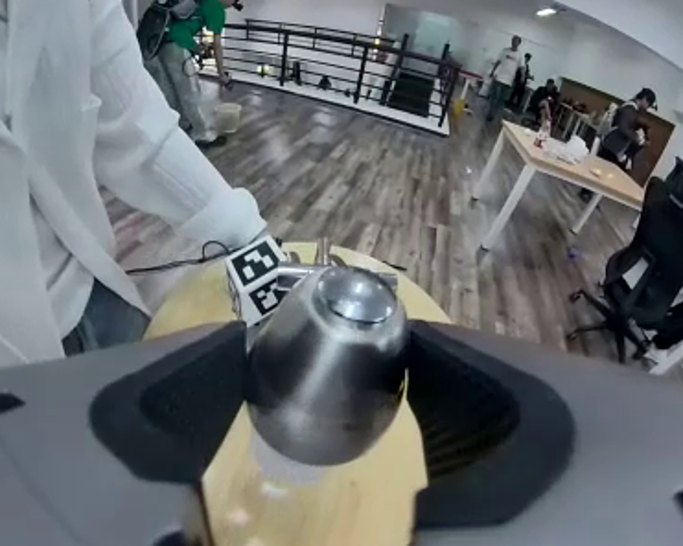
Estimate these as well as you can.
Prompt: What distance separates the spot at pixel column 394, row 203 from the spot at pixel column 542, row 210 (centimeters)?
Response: 169 cm

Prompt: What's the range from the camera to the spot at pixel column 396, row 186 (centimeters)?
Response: 233 cm

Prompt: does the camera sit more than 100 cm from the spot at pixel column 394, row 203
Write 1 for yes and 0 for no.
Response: 1

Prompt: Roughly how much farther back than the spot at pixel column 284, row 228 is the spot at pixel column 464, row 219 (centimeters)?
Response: 42 cm

